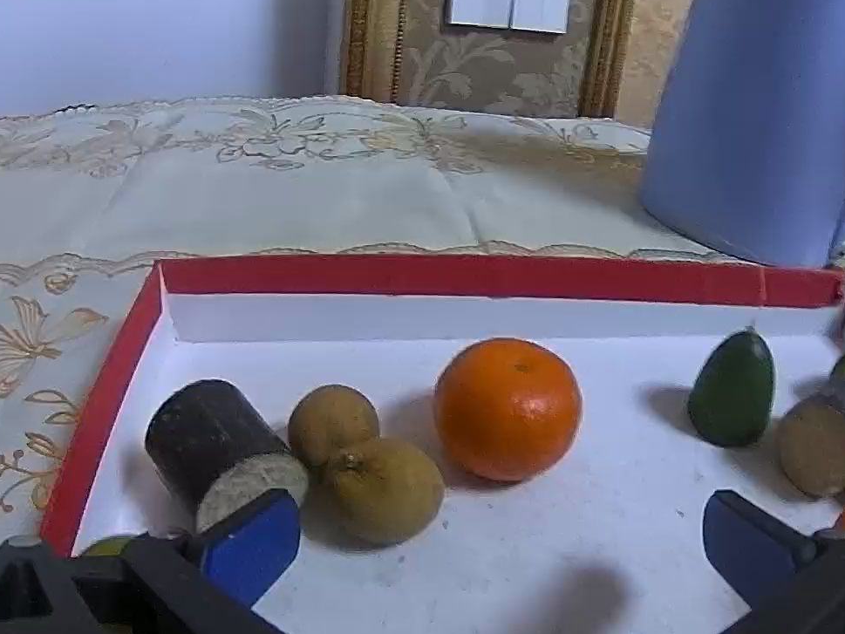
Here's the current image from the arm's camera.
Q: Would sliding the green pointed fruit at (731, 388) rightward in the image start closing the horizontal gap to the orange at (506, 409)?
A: no
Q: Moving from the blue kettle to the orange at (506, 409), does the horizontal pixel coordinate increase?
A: no
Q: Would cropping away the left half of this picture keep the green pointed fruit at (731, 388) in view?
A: yes
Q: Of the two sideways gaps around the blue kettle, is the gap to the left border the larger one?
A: yes
